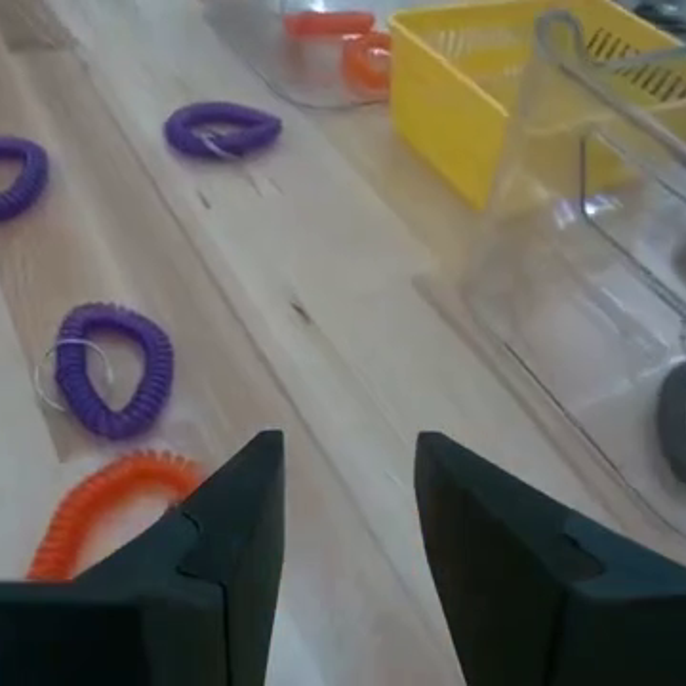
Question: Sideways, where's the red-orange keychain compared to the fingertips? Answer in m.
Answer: left: 0.067 m

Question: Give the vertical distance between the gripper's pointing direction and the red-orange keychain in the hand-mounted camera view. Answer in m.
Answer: down: 0.051 m

